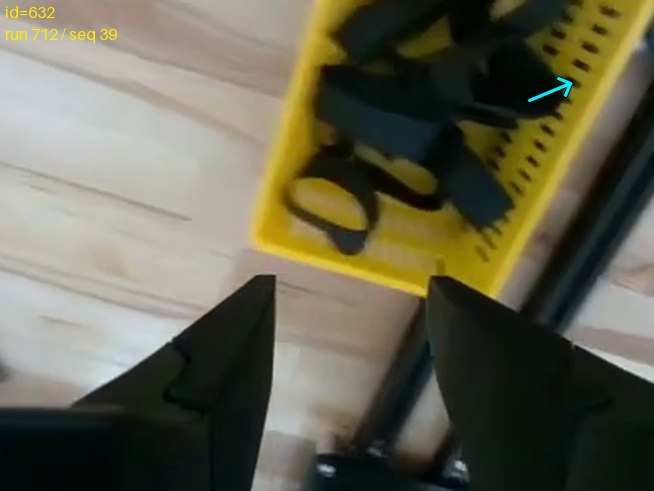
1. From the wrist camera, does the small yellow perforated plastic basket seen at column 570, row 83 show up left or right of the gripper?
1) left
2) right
2
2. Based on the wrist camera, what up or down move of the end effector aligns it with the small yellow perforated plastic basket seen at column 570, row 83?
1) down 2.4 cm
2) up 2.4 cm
2
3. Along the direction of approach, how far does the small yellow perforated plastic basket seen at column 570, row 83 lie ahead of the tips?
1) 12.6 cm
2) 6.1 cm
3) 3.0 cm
1
